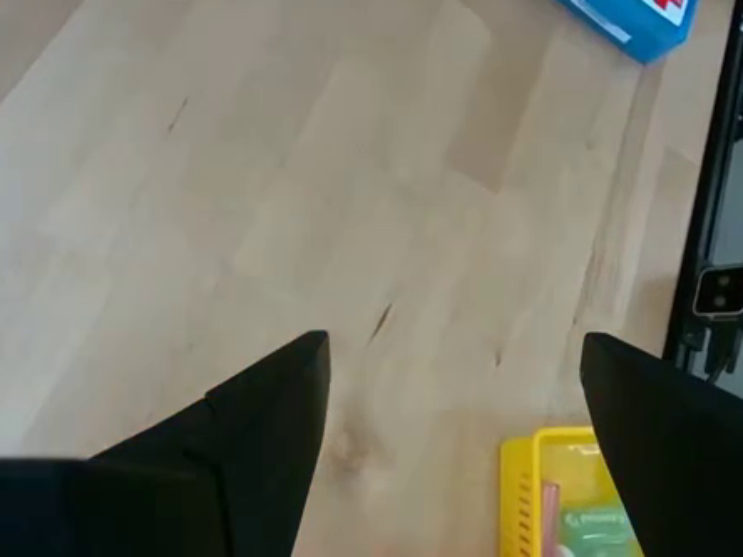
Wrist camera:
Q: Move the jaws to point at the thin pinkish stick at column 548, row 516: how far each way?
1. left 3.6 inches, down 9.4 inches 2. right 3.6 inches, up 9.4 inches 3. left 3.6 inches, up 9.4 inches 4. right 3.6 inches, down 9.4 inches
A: 4.
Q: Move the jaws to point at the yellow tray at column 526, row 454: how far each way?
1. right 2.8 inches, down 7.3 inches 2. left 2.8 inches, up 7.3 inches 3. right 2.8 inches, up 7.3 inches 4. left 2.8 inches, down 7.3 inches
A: 1.
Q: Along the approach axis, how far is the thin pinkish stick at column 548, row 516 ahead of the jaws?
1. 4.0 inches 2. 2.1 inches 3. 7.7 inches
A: 3.
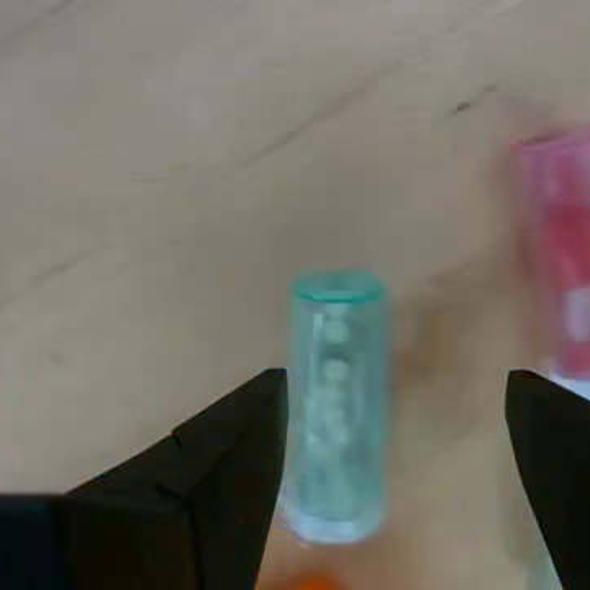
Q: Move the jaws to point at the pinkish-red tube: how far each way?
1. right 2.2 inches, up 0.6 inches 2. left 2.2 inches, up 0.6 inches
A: 1.
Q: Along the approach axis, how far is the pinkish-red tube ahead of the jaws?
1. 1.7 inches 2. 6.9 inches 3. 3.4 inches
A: 1.
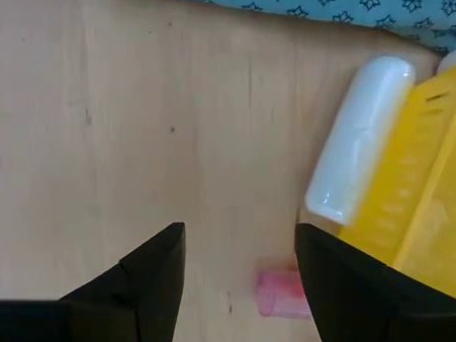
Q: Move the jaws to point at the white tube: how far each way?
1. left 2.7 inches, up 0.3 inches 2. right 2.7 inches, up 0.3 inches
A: 2.
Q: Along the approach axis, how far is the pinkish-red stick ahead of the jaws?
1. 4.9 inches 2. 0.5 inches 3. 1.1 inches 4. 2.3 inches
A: 4.
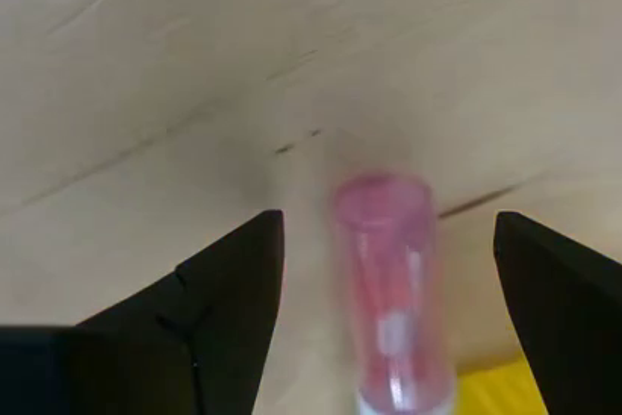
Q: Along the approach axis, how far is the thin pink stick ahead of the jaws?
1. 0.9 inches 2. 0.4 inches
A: 1.
